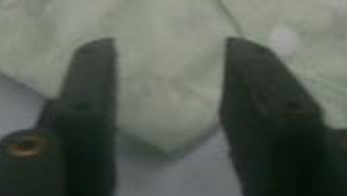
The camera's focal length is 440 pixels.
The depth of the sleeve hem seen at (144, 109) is 127 millimeters.
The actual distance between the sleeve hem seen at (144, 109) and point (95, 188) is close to 55 millimeters.
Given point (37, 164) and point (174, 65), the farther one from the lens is point (174, 65).
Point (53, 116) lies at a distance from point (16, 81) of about 60 millimeters.
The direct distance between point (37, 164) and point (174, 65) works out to 78 millimeters.
